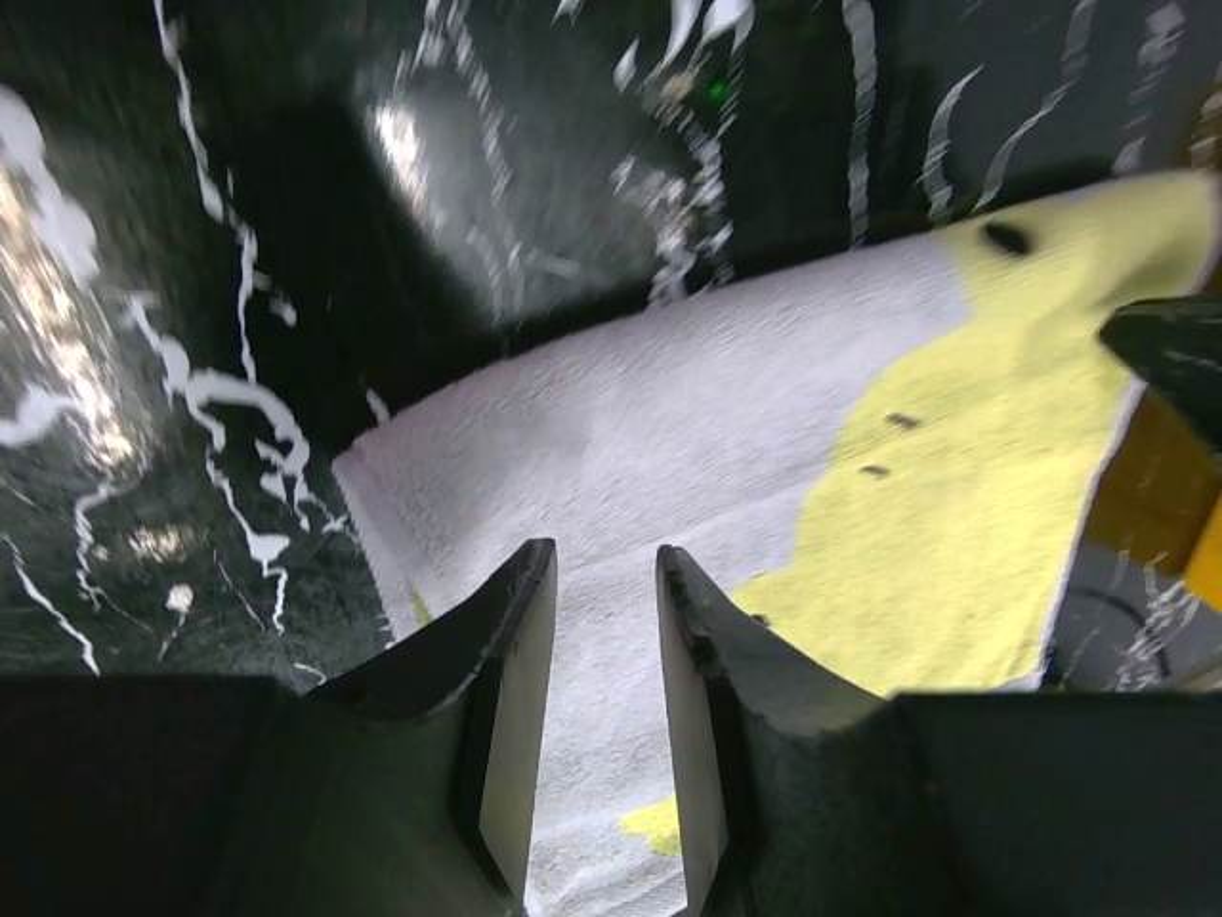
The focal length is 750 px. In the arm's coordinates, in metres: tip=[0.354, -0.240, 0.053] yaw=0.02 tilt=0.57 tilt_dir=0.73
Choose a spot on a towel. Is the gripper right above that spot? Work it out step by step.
Towel: at (871, 434)
Going straight down, the gripper lands at: (539, 479)
Offset right in the image ≈ 0.101 m
Offset up in the image ≈ -0.006 m (measured in the arm's xy plane; from this camera angle, the point appears above the landing spot)
Image right, in the arm's axes = (cos(yaw), sin(yaw)) = (cos(0.02), sin(0.02)) = (1.000, 0.020)
Image up, in the arm's axes = (-sin(yaw), cos(yaw)) = (-0.020, 1.000)
Move = offset right × image right + offset up × image up = 0.101 × (1.000, 0.020) + (-0.006) × (-0.020, 1.000) = (0.101, -0.004) m
Goal = tip + move = (0.354, -0.240) + (0.101, -0.004) = (0.455, -0.244) m
Length of the move = √(0.101² + (-0.004)²) = 0.101 m
Lined up (within 0.02 m)? 0.101 ≥ 0.02, so no
